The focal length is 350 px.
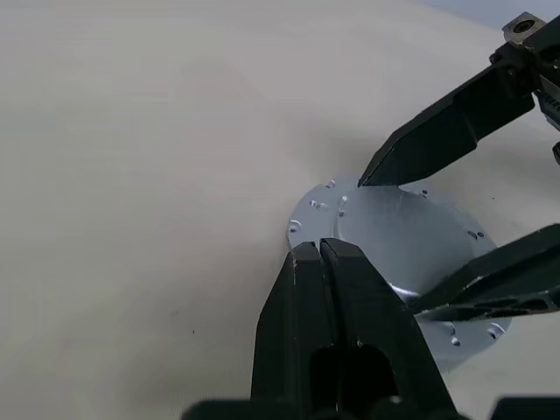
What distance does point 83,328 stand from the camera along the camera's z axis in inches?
4.80

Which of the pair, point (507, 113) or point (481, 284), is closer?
point (481, 284)

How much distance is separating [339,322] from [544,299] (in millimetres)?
65

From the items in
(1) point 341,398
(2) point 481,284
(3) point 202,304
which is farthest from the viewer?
(3) point 202,304

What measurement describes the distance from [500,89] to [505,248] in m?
0.07

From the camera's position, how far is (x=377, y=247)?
0.14 m

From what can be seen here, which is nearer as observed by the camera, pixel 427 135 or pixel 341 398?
pixel 341 398

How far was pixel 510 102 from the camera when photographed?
13.6 cm

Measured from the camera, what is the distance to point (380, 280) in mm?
73

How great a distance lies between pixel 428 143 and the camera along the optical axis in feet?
0.47

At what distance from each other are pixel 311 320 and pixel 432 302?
0.06 m

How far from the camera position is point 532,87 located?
0.431 feet

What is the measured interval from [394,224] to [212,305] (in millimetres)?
82

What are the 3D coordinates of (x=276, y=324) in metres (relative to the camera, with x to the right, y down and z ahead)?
(-0.001, 0.021, 0.065)

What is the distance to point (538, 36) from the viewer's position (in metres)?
0.12

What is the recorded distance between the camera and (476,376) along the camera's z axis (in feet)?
0.45

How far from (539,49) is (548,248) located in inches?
2.94

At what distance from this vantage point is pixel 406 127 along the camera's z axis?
14.8cm

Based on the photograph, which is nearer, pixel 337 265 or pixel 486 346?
pixel 337 265

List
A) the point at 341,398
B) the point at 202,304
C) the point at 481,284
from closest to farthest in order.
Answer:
the point at 341,398 < the point at 481,284 < the point at 202,304

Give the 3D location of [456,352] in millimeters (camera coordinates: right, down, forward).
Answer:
(54, 43, 106)

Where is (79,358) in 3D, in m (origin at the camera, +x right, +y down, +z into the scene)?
(-0.068, 0.049, 0.116)

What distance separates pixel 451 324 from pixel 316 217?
0.07m
